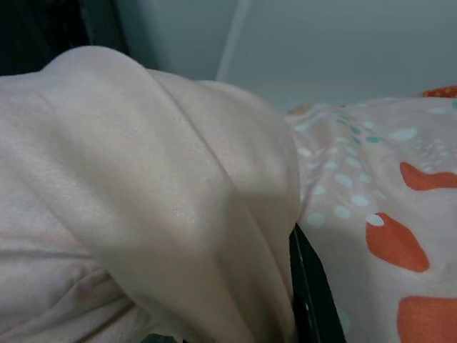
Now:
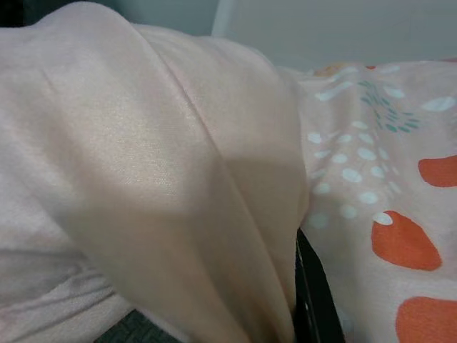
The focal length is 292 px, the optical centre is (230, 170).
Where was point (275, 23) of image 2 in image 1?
[266, 64]
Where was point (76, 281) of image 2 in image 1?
moved
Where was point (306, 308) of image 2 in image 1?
on the gripper
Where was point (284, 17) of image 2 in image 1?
[272, 60]
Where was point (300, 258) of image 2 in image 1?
on the gripper
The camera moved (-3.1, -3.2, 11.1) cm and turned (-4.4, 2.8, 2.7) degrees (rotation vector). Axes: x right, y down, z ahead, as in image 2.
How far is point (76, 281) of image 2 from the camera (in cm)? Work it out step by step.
Match in image 1: it moved, so can't triangulate
Estimated depth: about 7.4 cm
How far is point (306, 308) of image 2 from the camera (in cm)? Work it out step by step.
Match in image 1: it moves with the camera, so can't triangulate
Estimated depth: about 6.7 cm
